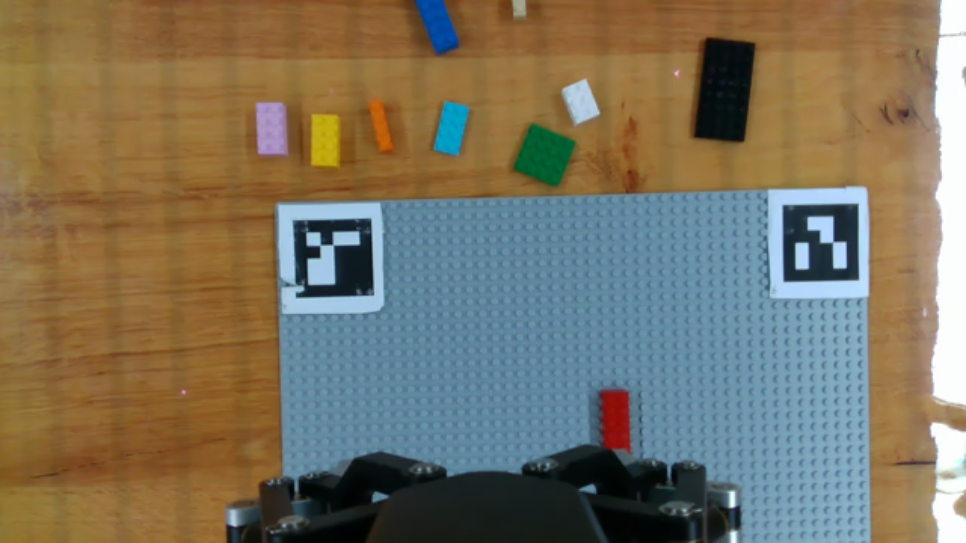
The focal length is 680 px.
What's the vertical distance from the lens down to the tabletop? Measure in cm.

43.6 centimeters

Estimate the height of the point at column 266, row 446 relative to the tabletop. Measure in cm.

0.0 centimeters

